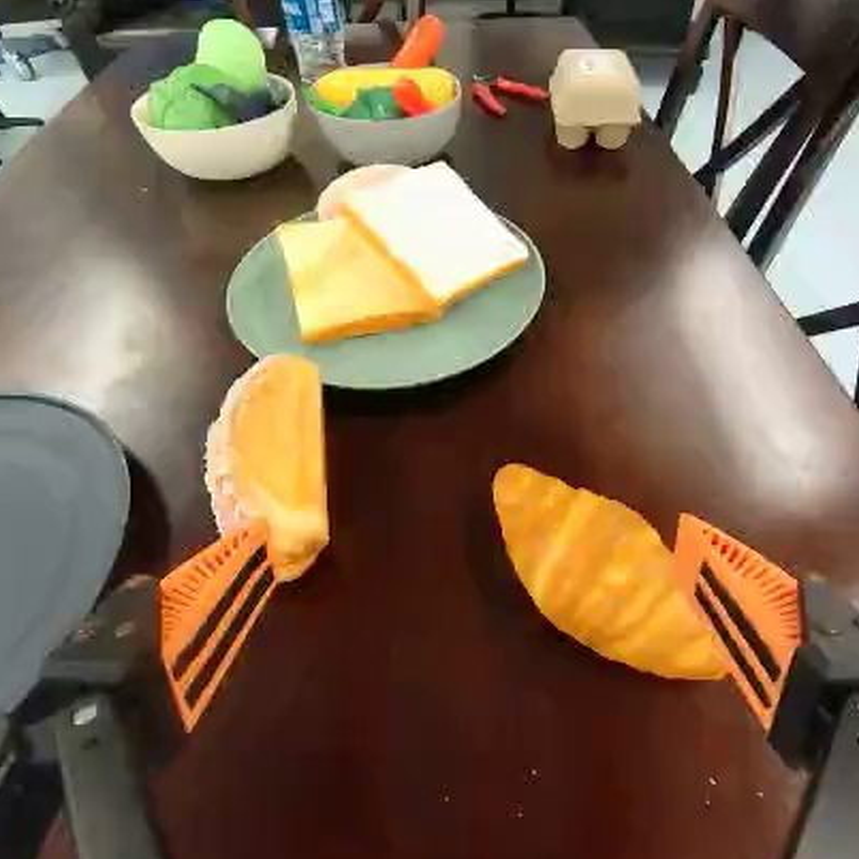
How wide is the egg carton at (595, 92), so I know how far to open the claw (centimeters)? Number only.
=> 9.5
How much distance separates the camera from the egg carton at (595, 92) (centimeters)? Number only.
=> 53.7
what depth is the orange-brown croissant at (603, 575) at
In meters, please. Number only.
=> 0.233
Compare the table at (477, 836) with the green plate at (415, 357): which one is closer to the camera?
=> table
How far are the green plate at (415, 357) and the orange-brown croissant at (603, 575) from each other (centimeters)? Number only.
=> 21.1
